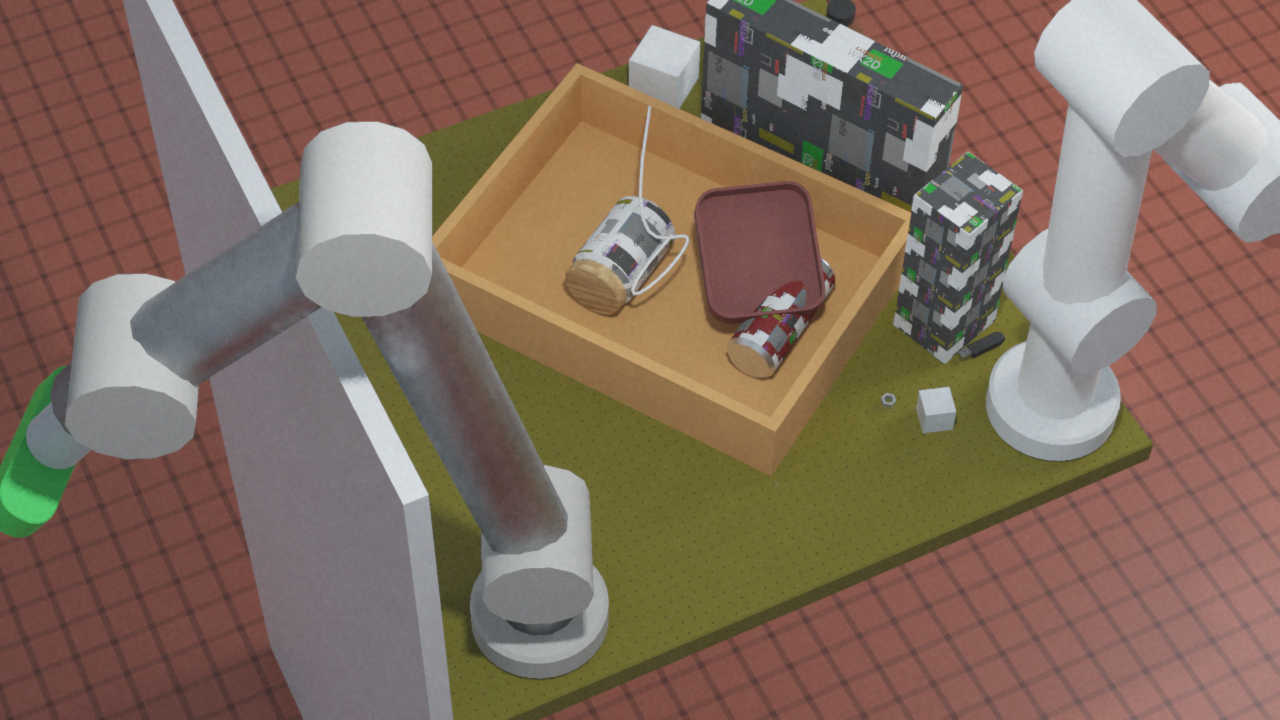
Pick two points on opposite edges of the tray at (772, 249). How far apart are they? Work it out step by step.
True size ≈ 11.7 cm
Opposite edges: (700, 260), (817, 243)
Apparent size = √((817 - 700)² + (260 - 243)²) = 118 px
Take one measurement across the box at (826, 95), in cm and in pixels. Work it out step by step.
True size ≈ 27.2 cm
Opposite edges: (705, 41), (950, 151)
Apparent size = √((950 - 705)² + (151 - 41)²) = 269 px
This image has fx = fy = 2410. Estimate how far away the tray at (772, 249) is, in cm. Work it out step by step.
Distance = focal length · true size / apparent size = 2410 · 11.7 / 118 = 239.0 cm
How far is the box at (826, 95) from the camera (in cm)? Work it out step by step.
Distance = focal length · true size / apparent size = 2410 · 27.2 / 269 = 243.7 cm
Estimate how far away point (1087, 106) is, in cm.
191.0
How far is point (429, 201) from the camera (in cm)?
172.3
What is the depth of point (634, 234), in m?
2.368
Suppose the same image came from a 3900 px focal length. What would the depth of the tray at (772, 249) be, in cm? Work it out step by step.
Distance = focal length · true size / apparent size = 3900 · 11.7 / 118 = 386.7 cm
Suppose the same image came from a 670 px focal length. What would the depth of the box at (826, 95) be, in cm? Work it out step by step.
Distance = focal length · true size / apparent size = 670 · 27.2 / 269 = 67.7 cm
